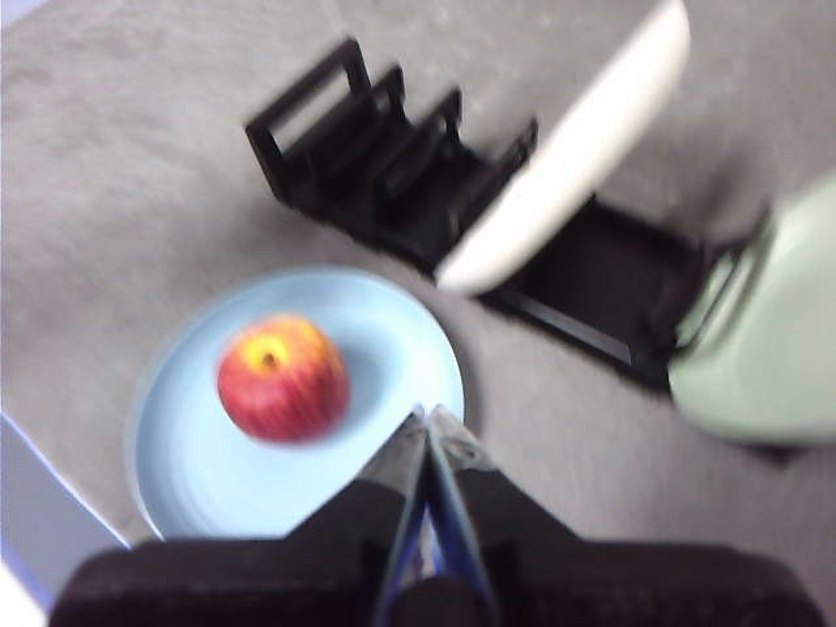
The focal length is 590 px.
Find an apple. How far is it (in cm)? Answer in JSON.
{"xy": [282, 375], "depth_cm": 31.6}
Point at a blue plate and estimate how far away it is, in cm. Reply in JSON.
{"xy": [204, 480], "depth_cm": 35.4}
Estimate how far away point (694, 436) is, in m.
0.350
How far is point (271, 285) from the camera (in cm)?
40.4
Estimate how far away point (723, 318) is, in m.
0.369
